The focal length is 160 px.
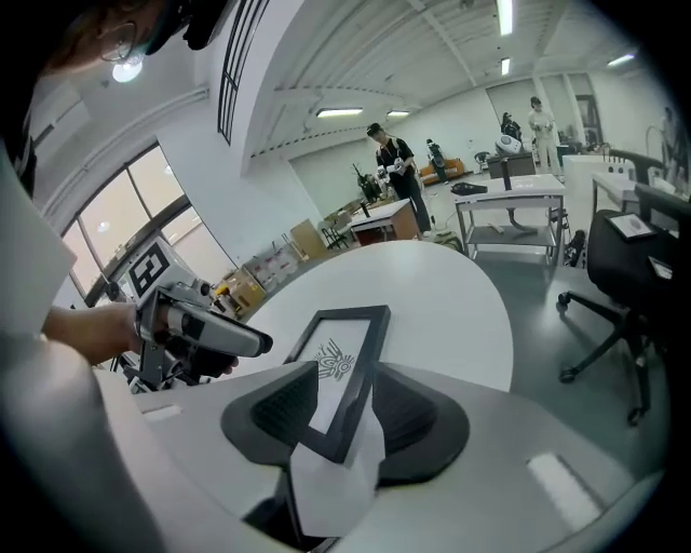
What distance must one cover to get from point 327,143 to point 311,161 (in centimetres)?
79.8

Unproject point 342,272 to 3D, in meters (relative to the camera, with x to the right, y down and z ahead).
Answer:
(-0.005, -0.015, 0.373)

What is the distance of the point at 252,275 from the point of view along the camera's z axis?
281.1 centimetres

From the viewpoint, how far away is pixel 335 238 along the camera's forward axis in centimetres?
414.9

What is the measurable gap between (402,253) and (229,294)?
12.044 feet

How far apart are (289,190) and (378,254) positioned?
3.99 m

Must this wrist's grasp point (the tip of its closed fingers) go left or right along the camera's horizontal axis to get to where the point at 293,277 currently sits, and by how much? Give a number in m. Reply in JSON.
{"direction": "left", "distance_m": 1.056}

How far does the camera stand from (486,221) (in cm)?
175.0

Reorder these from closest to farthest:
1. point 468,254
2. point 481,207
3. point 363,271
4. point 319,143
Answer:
1. point 363,271
2. point 481,207
3. point 468,254
4. point 319,143

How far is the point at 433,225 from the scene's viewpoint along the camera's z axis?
2497 millimetres

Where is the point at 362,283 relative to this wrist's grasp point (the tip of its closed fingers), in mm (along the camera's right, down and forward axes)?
(40, -45, 195)

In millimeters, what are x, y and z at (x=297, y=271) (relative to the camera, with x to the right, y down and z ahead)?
(-1014, -163, 3383)

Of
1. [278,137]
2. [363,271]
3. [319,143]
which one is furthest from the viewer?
[319,143]

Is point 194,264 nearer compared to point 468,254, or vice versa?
point 468,254

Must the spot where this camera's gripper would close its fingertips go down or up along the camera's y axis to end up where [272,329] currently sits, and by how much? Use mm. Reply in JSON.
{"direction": "down", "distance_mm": 55}

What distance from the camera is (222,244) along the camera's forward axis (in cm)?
282.7

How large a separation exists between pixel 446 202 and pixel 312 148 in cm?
361.0

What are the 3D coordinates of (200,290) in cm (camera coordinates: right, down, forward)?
(-19.4, 1.4, 17.5)

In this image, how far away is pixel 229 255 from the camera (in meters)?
2.93

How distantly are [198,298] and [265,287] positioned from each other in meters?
3.19

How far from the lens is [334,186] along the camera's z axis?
13.783 ft

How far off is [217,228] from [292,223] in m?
1.64

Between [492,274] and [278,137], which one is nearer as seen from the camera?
[492,274]

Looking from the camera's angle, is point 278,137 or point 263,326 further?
point 278,137

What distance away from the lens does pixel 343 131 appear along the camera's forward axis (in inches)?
155.84

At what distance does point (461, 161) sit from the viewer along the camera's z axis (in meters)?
3.68

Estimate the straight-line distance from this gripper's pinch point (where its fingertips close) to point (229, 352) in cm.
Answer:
12.1
